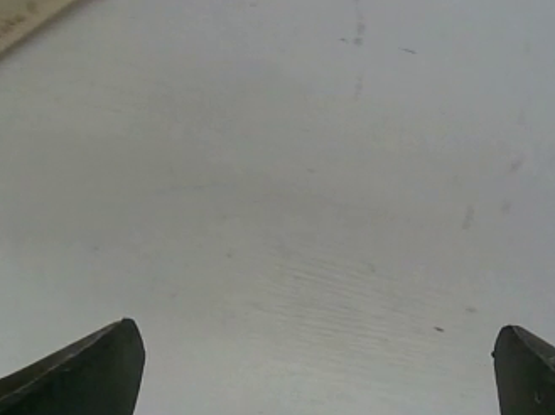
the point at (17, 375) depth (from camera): 11.1cm
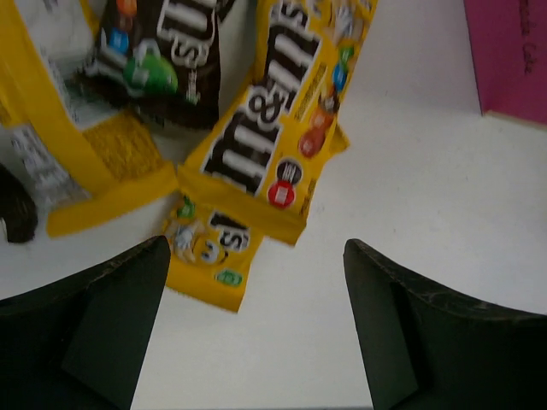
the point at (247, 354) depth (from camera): 26.7cm
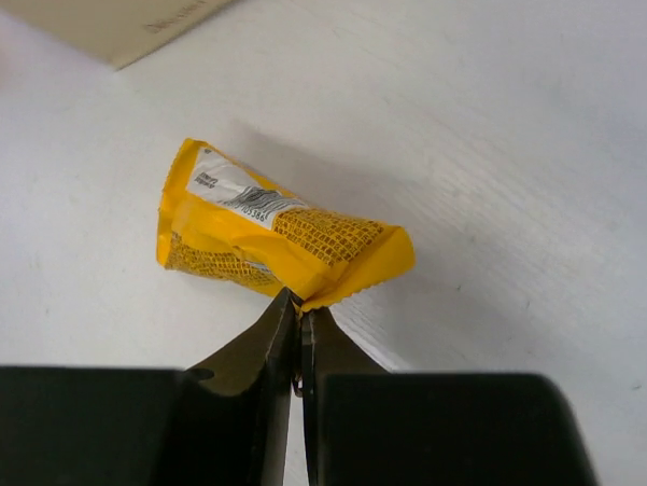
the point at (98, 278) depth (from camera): 27.1cm
